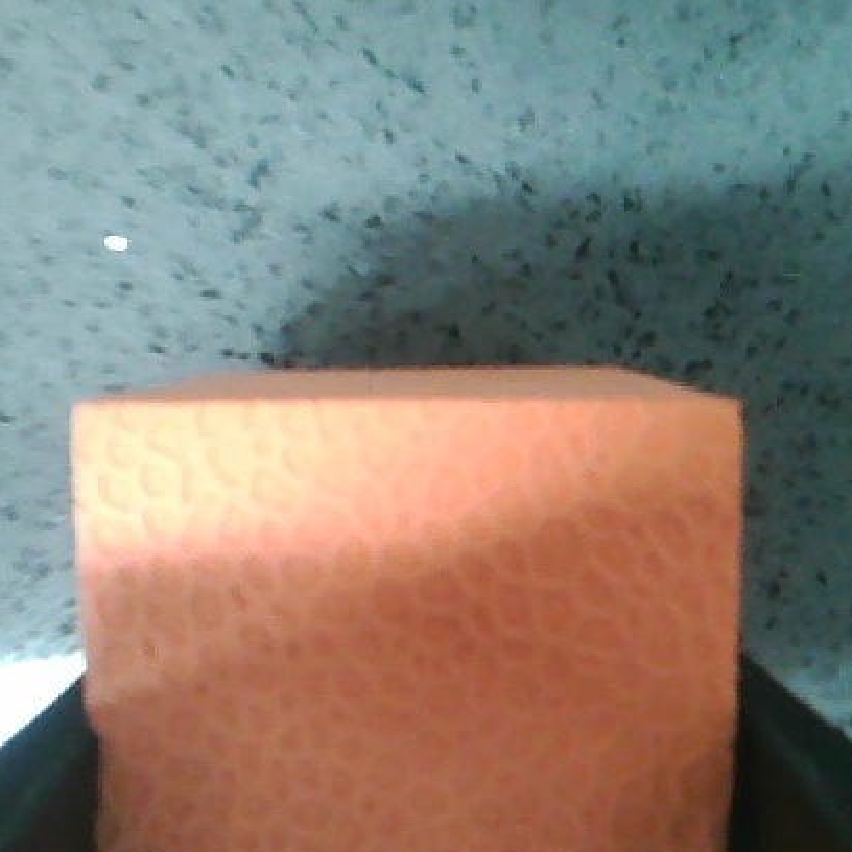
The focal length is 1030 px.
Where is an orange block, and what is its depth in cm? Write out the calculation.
Position in the image: (412, 614)
Edge pixels: (88, 657), (736, 657)
Apparent size = 736 − 88 = 648 px
Real size ≈ 5.8 cm
Depth = focal length × real size / apparent size = 1030 × 5.8 / 648 = 9.2 cm
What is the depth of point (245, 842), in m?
0.074
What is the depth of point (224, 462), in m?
0.092
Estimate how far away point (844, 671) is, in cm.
16.7
